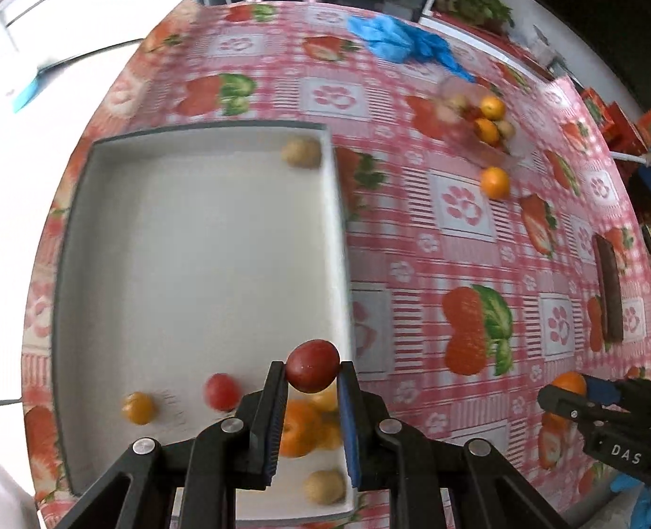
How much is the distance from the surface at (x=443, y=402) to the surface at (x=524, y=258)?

The distance is about 186 mm.

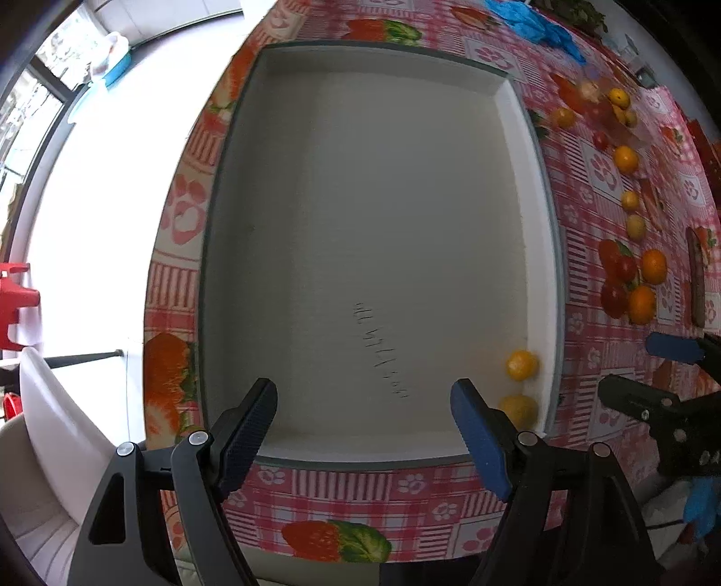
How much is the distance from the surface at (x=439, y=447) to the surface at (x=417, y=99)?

The distance is about 264 mm.

